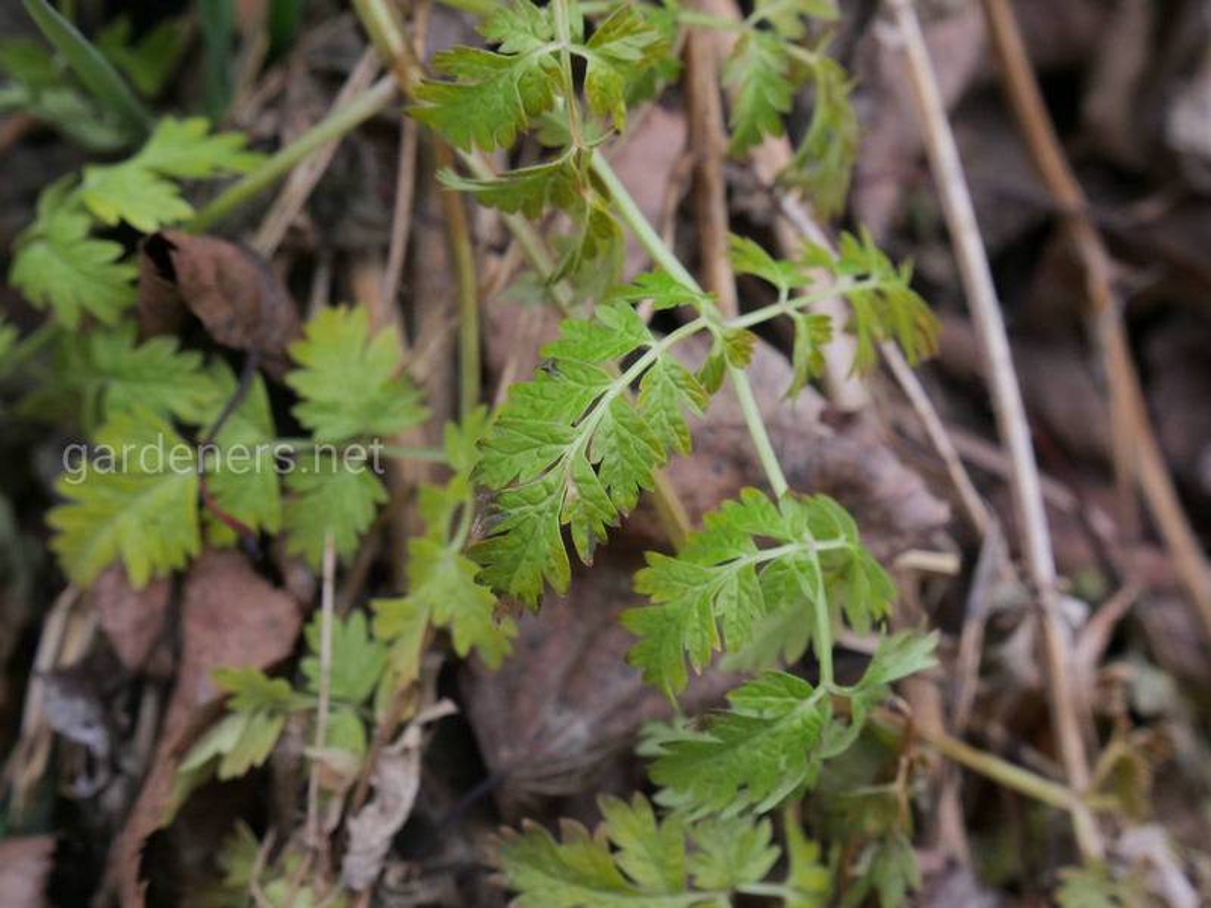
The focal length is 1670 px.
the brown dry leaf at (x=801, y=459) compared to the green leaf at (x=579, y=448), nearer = green leaf
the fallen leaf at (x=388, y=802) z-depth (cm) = 29
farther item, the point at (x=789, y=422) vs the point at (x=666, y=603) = point at (x=789, y=422)
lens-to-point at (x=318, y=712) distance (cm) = 30
